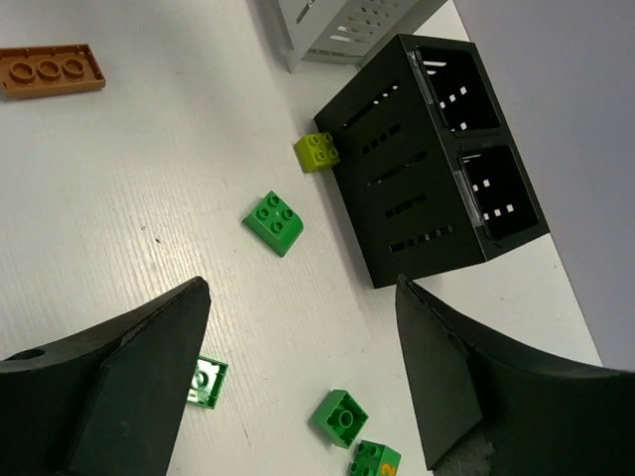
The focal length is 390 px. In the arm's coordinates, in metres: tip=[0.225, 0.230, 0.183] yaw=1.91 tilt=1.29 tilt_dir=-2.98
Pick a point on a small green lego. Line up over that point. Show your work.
Small green lego: at (338, 416)
Where the gripper would land: (186, 333)
Offset right in the picture ~ 0.123 m
Offset up in the picture ~ -0.057 m
Picture right, in the arm's axes = (cos(yaw), sin(yaw)) = (cos(1.91), sin(1.91)) = (-0.333, 0.943)
Picture up, in the arm's axes = (-sin(yaw), cos(yaw)) = (-0.943, -0.333)
Move = offset right * picture right + offset up * picture up = 0.123 * (-0.333, 0.943) + (-0.057) * (-0.943, -0.333) = (0.013, 0.135) m
Goal = tip + move = (0.225, 0.230) + (0.013, 0.135) = (0.238, 0.365) m
Length of the move = sqrt(0.013**2 + 0.135**2) = 0.136 m
Lined up before the move (within 0.02 m)? 0.136 >= 0.02, so no
